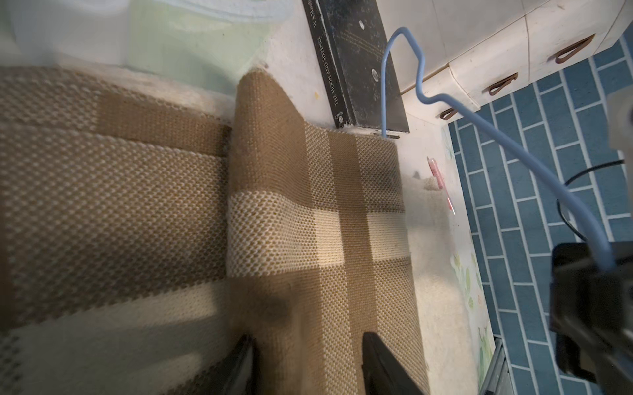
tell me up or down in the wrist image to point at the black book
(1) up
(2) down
1
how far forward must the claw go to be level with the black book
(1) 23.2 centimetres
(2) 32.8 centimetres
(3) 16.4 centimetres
1
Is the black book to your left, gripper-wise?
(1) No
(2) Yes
1
